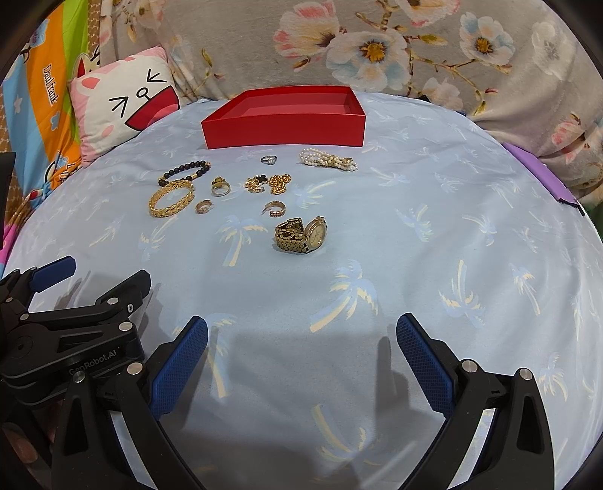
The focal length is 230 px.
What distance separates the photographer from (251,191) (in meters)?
0.23

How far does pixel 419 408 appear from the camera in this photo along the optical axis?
3.69 inches

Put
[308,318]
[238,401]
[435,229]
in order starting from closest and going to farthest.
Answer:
[238,401]
[308,318]
[435,229]

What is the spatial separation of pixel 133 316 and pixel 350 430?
0.16 meters

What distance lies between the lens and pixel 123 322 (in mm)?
80

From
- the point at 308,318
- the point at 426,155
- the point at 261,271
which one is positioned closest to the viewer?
the point at 308,318

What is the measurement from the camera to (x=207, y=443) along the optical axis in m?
0.08

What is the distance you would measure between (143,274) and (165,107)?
645 millimetres

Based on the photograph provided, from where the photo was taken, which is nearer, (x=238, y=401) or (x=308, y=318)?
(x=238, y=401)

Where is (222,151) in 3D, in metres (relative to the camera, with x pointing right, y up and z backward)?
(-0.120, 0.153, -0.311)

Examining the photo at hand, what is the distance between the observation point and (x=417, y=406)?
0.311ft

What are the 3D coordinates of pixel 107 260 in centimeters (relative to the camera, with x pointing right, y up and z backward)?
(-19.3, -0.7, -17.1)

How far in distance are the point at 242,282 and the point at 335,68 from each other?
626mm

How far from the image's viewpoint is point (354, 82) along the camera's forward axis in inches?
19.88

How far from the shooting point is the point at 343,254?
16.9 centimetres

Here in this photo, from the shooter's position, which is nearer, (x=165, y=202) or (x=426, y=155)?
(x=165, y=202)

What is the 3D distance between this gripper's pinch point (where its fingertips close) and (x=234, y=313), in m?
0.04

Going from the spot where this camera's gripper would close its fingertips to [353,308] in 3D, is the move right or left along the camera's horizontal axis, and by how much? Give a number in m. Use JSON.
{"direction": "right", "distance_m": 0.030}

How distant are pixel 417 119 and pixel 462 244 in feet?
1.21

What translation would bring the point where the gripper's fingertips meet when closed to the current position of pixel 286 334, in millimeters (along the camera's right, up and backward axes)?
(-10, -10, 0)

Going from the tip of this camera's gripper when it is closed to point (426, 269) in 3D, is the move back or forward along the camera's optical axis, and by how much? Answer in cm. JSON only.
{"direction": "forward", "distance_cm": 2.7}

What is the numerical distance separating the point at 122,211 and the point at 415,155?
0.41 meters

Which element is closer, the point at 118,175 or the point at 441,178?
the point at 441,178

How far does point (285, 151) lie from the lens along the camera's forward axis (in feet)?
0.97

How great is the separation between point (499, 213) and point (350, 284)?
0.22m

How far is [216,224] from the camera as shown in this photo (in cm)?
19.6

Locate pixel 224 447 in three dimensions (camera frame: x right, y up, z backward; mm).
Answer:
(-40, -99, -83)
